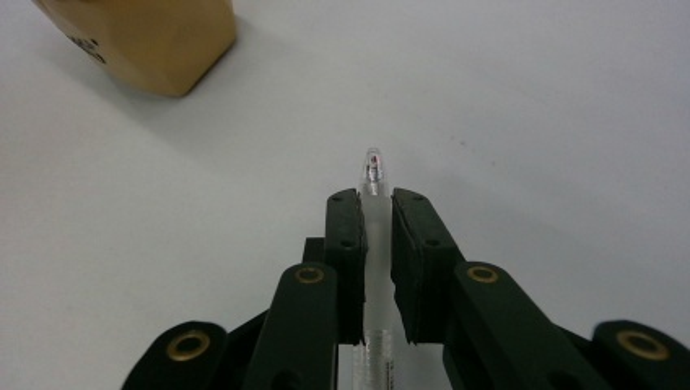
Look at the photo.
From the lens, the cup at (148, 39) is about 144 millimetres away.
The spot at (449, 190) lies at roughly 143 millimetres from the camera.
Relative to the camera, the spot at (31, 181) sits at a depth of 168 millimetres.
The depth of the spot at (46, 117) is 183 millimetres.
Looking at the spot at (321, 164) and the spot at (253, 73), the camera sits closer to the spot at (321, 164).
